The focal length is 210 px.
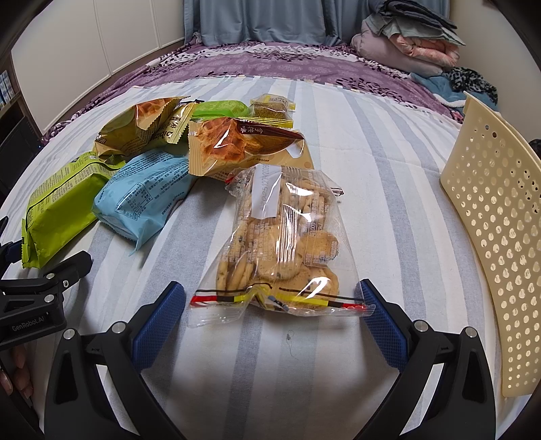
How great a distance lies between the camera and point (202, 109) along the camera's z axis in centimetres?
19.8

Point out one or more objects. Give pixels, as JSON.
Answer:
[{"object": "clear cookie bag", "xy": [284, 243]}, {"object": "cream basket", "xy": [497, 237]}]

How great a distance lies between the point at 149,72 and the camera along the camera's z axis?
2.373 ft

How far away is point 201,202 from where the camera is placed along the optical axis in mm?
150

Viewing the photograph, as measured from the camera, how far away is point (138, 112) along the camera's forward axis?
132 mm

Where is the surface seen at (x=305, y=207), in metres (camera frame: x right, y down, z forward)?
(0.017, -0.008, 0.100)

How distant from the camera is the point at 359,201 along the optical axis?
5.85 inches

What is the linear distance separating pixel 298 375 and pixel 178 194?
144 millimetres

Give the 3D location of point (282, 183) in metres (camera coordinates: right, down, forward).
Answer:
(0.006, -0.020, 0.104)

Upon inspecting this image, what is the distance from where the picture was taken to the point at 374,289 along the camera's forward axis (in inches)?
3.65

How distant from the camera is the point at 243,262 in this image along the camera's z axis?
3.38 inches

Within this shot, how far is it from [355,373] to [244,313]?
2.71 inches

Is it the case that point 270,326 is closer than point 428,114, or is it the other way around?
point 270,326

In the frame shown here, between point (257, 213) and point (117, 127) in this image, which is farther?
point (117, 127)

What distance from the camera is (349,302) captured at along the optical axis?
84 mm

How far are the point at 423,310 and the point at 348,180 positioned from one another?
4.58 inches

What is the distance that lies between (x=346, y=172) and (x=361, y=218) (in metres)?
0.050

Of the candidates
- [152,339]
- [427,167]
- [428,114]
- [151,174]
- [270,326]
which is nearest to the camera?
[152,339]
